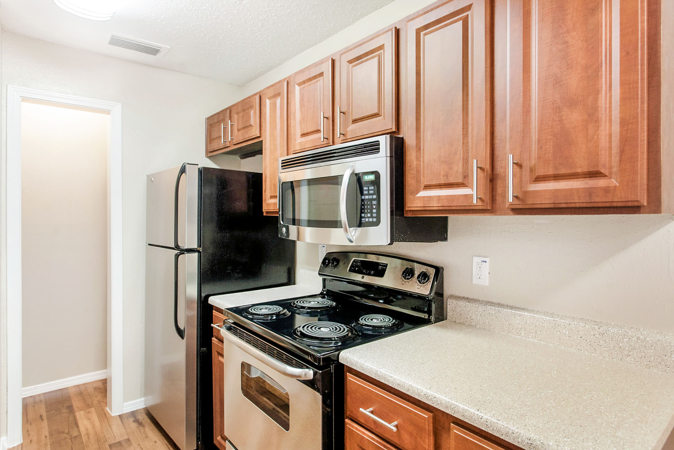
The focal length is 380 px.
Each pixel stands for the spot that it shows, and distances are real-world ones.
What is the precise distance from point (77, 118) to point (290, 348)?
2.86 metres

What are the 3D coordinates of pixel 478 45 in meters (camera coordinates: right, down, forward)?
(0.46, -0.58, 1.22)

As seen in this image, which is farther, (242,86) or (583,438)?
(242,86)

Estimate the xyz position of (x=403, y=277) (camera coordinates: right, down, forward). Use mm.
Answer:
(311, 246, 1776)

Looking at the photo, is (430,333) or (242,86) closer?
(430,333)

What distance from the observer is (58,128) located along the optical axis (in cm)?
299

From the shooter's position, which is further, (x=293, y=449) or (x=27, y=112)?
(x=27, y=112)

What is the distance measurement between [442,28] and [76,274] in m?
3.23

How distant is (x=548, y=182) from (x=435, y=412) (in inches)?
27.9

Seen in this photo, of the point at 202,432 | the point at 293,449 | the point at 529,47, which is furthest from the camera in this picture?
the point at 202,432

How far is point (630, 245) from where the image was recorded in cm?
120

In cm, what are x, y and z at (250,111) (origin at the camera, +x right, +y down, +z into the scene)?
(-55, -72, 238)

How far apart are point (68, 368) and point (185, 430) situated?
1628 mm

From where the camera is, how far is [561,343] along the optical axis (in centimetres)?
133

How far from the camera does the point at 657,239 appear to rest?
115 cm

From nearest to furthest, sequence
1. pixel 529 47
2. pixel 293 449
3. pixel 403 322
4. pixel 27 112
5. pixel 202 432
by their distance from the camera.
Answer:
pixel 529 47 → pixel 293 449 → pixel 403 322 → pixel 202 432 → pixel 27 112

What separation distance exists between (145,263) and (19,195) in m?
0.82

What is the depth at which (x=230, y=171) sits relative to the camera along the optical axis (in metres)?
2.27

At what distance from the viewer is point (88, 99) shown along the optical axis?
249 centimetres

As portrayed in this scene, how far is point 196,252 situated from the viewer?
2150mm

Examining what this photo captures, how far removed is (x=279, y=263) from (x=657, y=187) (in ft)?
6.63

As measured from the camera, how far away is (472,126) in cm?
124

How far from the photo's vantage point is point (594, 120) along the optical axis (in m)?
0.98
